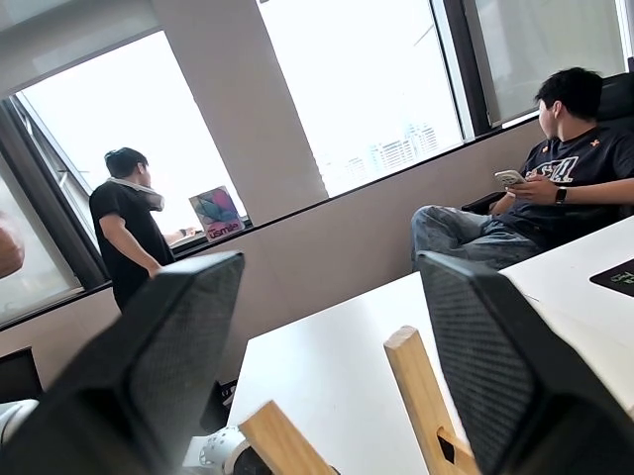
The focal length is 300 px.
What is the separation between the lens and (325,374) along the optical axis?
2.164ft

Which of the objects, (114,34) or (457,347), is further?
(114,34)

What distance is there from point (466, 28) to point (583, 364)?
2.398 m

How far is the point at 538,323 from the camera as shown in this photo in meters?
0.060

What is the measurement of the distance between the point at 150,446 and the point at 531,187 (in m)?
1.298

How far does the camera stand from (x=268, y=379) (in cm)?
71.4

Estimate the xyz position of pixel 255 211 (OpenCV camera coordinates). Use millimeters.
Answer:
(-417, -243, 1839)

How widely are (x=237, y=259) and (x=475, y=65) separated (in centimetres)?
234.9

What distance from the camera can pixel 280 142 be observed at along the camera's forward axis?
1774 mm

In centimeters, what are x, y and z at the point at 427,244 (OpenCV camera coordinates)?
(45.7, -2.6, 131.6)

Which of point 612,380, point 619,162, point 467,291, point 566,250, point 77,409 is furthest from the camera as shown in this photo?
point 619,162

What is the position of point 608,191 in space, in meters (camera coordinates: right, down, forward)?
(0.961, -0.200, 1.005)

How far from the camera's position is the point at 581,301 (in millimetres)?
589

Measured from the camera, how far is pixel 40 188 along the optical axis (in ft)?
5.755

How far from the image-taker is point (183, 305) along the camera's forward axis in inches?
2.72

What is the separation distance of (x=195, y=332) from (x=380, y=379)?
579 millimetres

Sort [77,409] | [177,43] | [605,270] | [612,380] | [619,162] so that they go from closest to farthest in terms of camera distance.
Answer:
1. [77,409]
2. [612,380]
3. [605,270]
4. [619,162]
5. [177,43]

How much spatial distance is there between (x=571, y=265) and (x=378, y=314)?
0.464 m

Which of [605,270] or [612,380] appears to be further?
[605,270]

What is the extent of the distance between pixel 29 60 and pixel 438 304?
2.452 meters

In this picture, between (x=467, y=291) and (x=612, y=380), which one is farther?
(x=612, y=380)

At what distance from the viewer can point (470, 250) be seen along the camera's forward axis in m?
1.221

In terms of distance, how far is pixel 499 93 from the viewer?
1930mm
